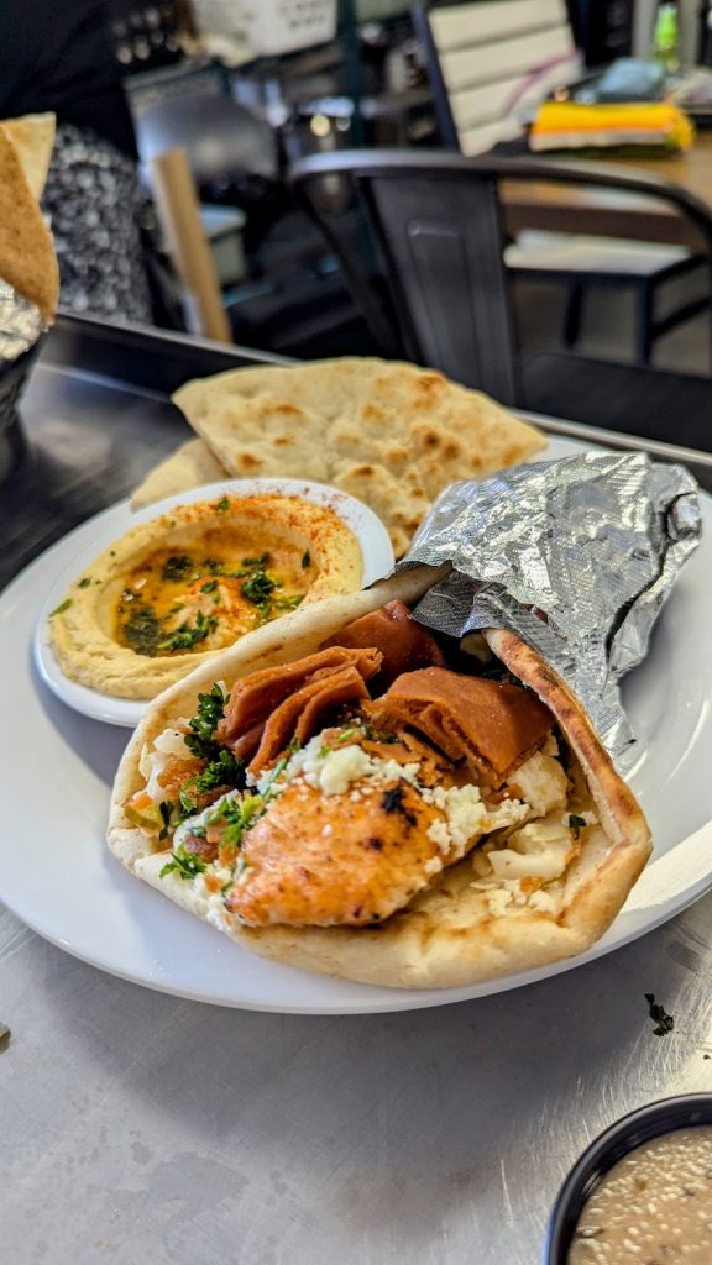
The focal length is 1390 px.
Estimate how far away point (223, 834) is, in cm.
35.4
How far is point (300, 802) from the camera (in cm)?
34.3
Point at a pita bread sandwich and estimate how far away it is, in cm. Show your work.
Location: (382, 798)
Opposite edges: (122, 760), (648, 840)
Span in the image = √((648 - 122)² + (840 - 760)²) = 532 px
Actual span ≈ 13.5 cm
Distance from the camera = focal length × actual span / span in the image = 1390 × 13.5 / 532 = 35.3 cm
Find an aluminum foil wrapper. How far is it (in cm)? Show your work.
Location: (564, 567)
Opposite edges: (412, 544), (673, 582)
Span in the image = √((673 - 412)² + (582 - 544)²) = 264 px
Actual span ≈ 7.8 cm
Distance from the camera = focal length × actual span / span in the image = 1390 × 7.8 / 264 = 41.1 cm
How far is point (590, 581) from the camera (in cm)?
40.8
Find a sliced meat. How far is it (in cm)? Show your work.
Location: (467, 719)
Opposite edges: (366, 703), (542, 741)
Span in the image = √((542 - 366)² + (741 - 703)²) = 180 px
Actual span ≈ 4.7 cm
Distance from the camera = focal length × actual span / span in the image = 1390 × 4.7 / 180 = 36.3 cm
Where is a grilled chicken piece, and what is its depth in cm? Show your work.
Location: (343, 845)
Opposite edges: (236, 913), (456, 775)
Span in the image = √((456 - 236)² + (913 - 775)²) = 260 px
Actual span ≈ 6.3 cm
Distance from the camera = focal length × actual span / span in the image = 1390 × 6.3 / 260 = 33.7 cm
